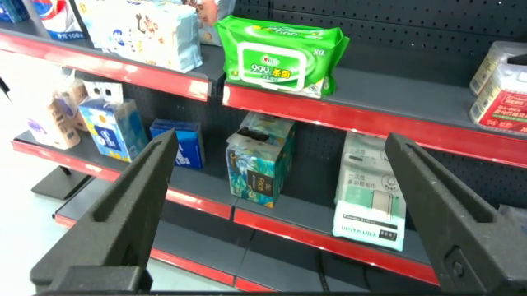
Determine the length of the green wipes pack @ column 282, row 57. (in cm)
Approx. 18.8 centimeters.
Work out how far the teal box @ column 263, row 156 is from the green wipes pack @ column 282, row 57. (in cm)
Approx. 27.4 centimeters.
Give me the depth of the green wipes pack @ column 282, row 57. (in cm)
Approx. 42.2 centimeters.
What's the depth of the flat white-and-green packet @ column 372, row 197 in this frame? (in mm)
Approx. 704 millimeters.
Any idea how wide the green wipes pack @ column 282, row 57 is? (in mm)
Approx. 110 millimeters.
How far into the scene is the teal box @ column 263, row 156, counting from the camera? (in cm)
Approx. 64.4 centimeters.
